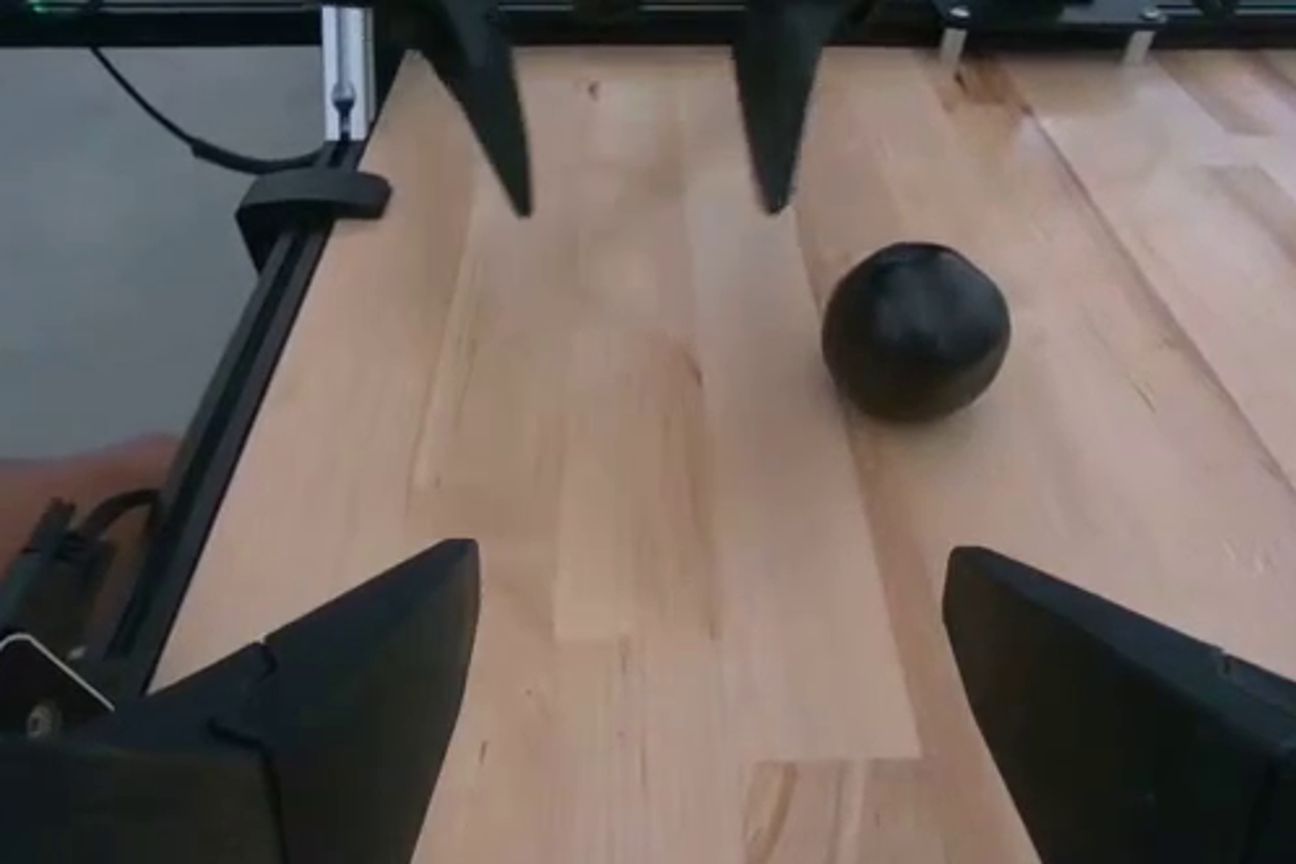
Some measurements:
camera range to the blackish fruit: 254 mm.
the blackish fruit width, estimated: 56 mm.
